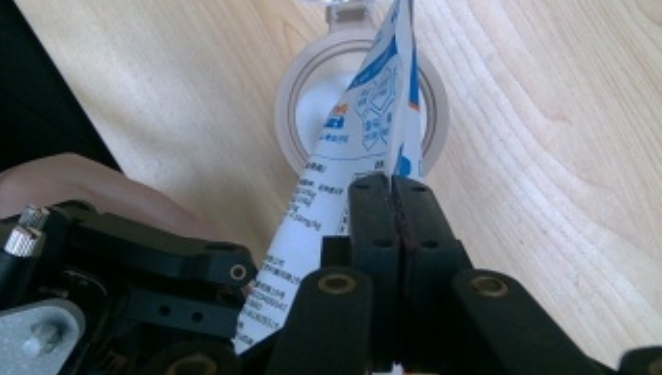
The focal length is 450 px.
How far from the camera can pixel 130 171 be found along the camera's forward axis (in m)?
0.298

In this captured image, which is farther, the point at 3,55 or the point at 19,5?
the point at 3,55

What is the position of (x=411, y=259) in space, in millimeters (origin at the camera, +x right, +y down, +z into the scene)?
(15, 13, 81)

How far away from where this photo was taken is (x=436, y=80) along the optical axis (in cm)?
20.9

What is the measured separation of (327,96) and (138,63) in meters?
0.156

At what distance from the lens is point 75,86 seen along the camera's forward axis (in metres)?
0.299

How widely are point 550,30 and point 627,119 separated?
3.16 inches

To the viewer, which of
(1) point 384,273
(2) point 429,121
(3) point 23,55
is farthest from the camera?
(3) point 23,55

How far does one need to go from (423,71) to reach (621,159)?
0.181 metres

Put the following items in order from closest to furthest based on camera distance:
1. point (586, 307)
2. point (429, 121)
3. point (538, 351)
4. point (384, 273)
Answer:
point (538, 351) < point (384, 273) < point (429, 121) < point (586, 307)

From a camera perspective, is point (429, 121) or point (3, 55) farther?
point (3, 55)

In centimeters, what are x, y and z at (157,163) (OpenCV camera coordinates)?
(-11.2, -1.5, 29.8)

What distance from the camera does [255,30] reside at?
298 millimetres

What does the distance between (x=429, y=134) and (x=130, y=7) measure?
0.218m

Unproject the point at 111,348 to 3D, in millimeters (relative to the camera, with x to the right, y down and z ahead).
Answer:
(-66, 49, 138)

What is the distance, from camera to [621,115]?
29.9 centimetres

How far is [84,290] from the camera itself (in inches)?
5.45

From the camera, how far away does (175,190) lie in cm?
29.7

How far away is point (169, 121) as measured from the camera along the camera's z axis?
29.8cm

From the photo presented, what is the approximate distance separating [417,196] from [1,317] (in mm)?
97

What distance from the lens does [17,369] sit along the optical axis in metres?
0.104

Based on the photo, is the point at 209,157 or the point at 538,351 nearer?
the point at 538,351

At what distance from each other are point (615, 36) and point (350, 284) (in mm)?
317
